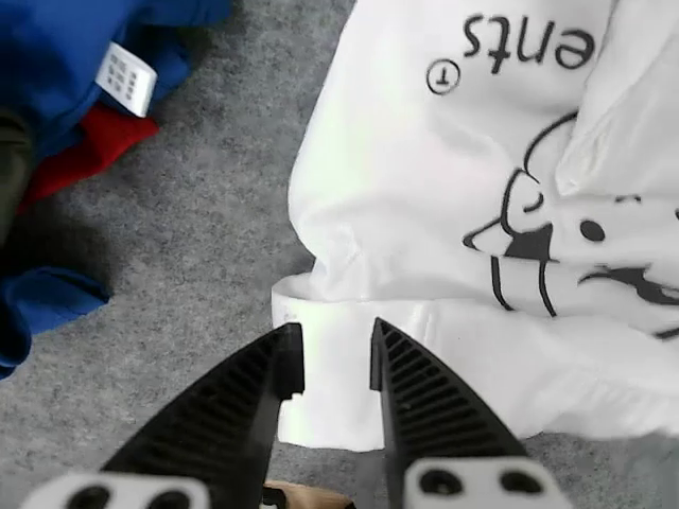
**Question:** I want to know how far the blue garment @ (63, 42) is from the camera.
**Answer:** 12.5 centimeters.

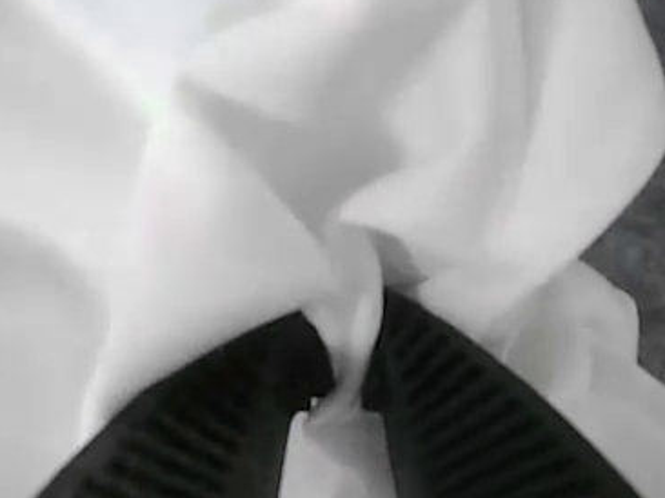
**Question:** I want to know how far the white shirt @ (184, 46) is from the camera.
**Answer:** 11.2 centimeters.

